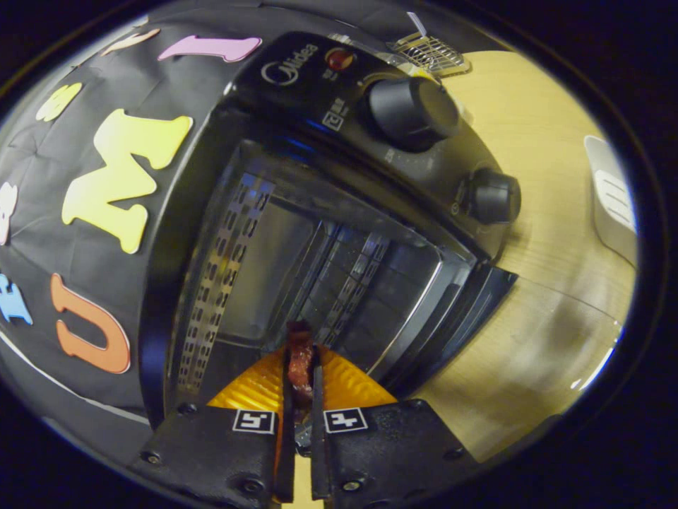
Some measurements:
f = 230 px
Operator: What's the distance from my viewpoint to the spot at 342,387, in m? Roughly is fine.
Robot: Roughly 0.09 m.
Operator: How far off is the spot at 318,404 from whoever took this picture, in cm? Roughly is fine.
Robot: Roughly 7 cm.
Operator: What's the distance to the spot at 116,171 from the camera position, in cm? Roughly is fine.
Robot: Roughly 28 cm.
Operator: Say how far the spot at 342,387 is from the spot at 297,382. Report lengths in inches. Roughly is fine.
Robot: Roughly 1 in.
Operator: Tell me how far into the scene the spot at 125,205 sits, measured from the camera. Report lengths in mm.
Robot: Roughly 315 mm.
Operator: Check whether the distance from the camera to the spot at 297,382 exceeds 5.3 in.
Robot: No.
